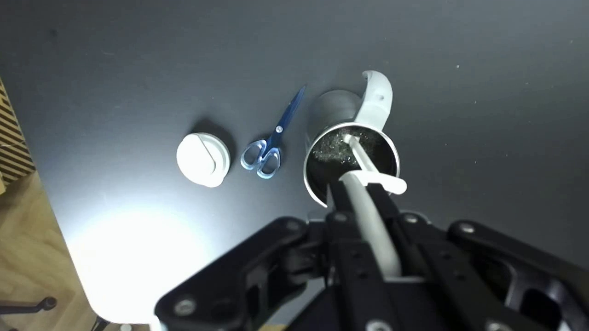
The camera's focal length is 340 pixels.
[INFO] breadth of the round white lid near (203, 152): 9 cm
